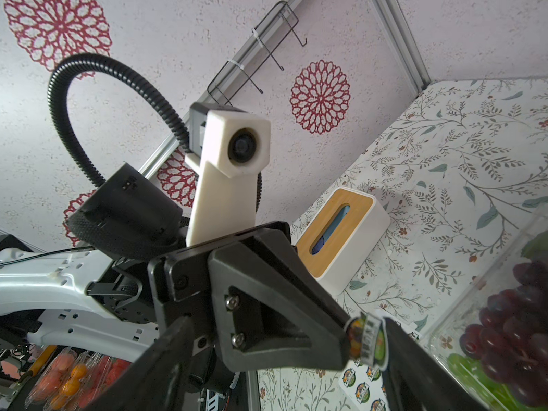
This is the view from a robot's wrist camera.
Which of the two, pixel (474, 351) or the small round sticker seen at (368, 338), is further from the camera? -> pixel (474, 351)
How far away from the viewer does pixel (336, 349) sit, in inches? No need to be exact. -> 4 in
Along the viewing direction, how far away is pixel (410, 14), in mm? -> 522 mm
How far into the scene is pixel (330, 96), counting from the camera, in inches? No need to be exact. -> 24 in
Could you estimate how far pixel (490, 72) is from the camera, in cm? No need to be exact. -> 46 cm
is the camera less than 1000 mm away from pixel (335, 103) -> yes
